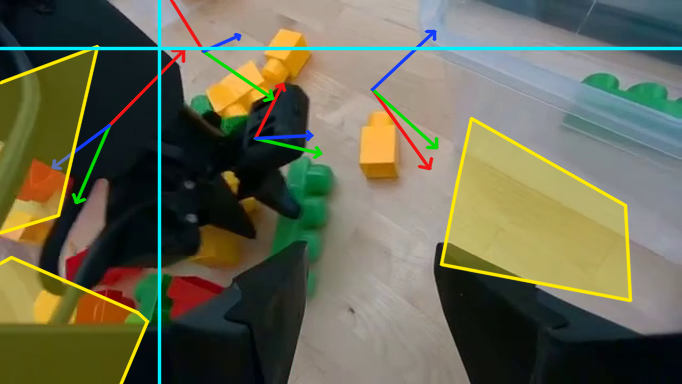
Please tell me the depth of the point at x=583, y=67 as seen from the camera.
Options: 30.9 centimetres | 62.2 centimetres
30.9 centimetres
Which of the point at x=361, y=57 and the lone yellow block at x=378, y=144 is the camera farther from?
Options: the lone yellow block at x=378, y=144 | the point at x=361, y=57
the point at x=361, y=57
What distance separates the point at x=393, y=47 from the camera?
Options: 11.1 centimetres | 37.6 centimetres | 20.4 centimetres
37.6 centimetres
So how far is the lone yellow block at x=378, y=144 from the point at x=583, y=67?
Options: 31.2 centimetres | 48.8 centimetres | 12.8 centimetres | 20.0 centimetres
20.0 centimetres
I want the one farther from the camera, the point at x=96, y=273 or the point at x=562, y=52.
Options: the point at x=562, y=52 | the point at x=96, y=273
the point at x=562, y=52
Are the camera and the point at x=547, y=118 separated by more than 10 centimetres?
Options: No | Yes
Yes
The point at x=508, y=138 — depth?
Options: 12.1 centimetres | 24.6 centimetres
24.6 centimetres
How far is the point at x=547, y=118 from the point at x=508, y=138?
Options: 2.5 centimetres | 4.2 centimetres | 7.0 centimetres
4.2 centimetres
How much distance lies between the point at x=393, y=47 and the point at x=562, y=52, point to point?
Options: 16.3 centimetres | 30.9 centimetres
16.3 centimetres
